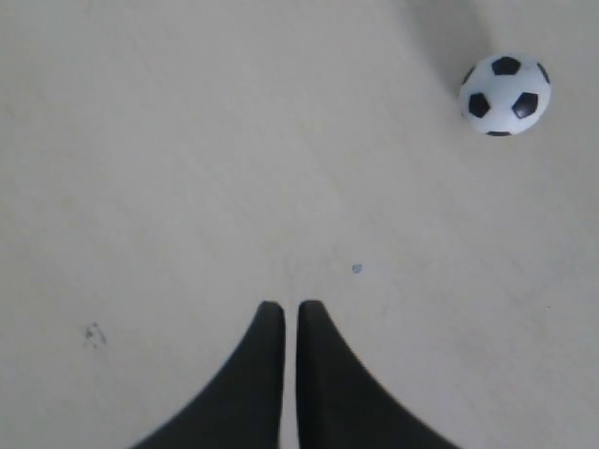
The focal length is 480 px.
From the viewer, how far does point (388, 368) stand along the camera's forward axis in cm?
23.1

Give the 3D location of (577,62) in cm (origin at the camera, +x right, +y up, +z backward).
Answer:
(13.0, 7.6, -22.6)

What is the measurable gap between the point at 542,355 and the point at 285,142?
157 mm

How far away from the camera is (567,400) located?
0.233 meters

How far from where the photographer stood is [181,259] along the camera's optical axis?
0.227m

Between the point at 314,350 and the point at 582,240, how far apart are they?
190 millimetres

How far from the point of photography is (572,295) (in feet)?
0.758

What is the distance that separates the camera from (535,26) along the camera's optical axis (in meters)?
0.225

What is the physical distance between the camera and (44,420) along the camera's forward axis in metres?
0.228

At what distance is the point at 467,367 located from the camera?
0.760 ft

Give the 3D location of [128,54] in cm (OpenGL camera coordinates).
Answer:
(-8.0, 7.9, -22.3)

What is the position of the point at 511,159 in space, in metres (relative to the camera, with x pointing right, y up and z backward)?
(0.099, 0.030, -0.228)

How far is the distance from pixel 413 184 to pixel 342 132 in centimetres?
4.2

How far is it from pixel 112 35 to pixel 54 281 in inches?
4.62

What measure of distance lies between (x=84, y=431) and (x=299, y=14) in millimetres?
219

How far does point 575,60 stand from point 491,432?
0.179 meters

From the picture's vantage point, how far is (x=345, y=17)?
224 millimetres

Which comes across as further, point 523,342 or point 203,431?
point 523,342

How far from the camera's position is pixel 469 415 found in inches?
9.16

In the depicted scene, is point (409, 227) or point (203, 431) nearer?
point (203, 431)

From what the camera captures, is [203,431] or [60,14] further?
[60,14]
